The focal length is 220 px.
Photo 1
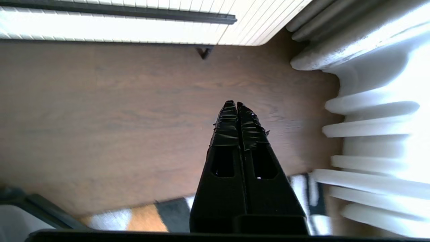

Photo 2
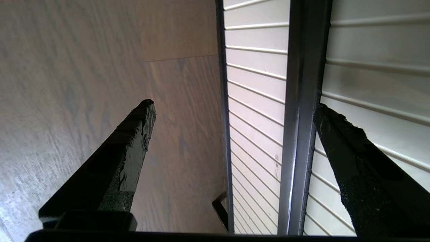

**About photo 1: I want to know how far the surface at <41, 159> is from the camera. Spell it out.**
five hundred seventy-four millimetres

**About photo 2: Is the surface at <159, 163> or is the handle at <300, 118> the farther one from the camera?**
the surface at <159, 163>

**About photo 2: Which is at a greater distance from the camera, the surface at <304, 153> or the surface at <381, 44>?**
the surface at <304, 153>

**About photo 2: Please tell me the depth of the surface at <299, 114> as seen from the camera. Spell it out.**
one hundred fifty-four millimetres

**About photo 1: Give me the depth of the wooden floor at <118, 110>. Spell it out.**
six hundred forty-three millimetres

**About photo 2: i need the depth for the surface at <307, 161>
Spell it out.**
one hundred fifty-nine millimetres

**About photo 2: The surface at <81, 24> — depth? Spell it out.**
two hundred ninety-nine millimetres

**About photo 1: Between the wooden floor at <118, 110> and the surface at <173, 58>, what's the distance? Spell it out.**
two hundred forty-seven millimetres

